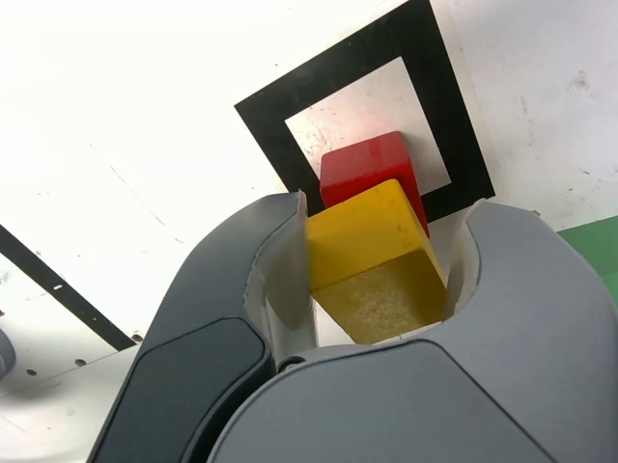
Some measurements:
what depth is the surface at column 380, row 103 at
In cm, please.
18.0
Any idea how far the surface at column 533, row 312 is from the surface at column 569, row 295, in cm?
0.9
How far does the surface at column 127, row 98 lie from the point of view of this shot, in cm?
18.6
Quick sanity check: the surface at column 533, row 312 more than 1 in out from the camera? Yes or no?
yes
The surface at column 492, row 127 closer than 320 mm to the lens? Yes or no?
yes
